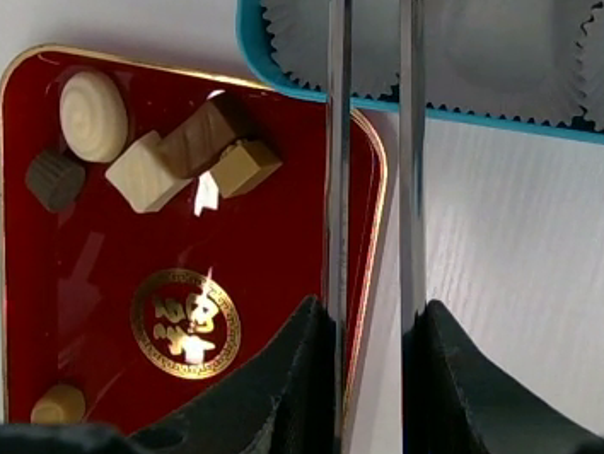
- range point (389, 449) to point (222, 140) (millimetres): 160
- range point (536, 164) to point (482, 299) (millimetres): 61
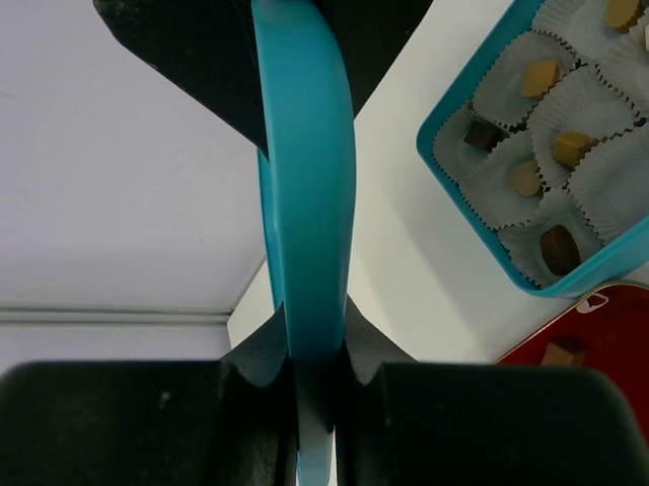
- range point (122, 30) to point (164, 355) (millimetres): 750
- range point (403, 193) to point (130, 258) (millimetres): 455
